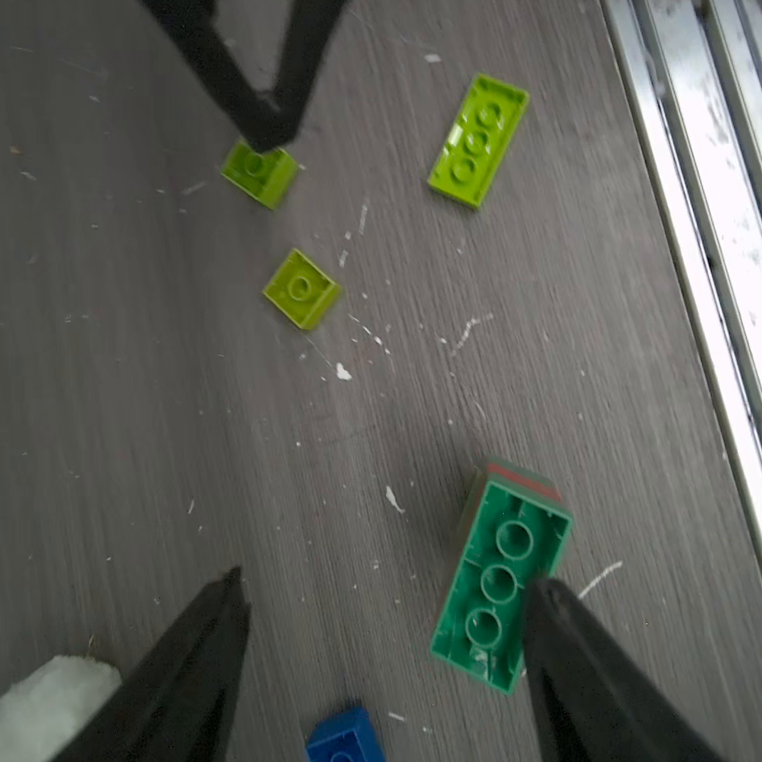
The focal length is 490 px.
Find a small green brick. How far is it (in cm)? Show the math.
Position in the image: (496, 103)
Opposite edges: (452, 127), (505, 152)
Apparent size = sqrt((505 - 452)^2 + (152 - 127)^2) = 59 px
True size ≈ 3.3 cm
Distance from the camera = focal length * true size / apparent size = 490 * 3.3 / 59 = 27.4 cm
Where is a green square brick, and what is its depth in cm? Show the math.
Position in the image: (261, 173)
Opposite edges: (229, 152), (287, 185)
Apparent size = sqrt((287 - 229)^2 + (185 - 152)^2) = 67 px
True size ≈ 4.0 cm
Distance from the camera = focal length * true size / apparent size = 490 * 4.0 / 67 = 29.3 cm
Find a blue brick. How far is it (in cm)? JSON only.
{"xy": [344, 750], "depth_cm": 26.5}
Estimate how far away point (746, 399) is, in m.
0.251
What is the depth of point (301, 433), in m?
0.299
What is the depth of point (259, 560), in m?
0.301
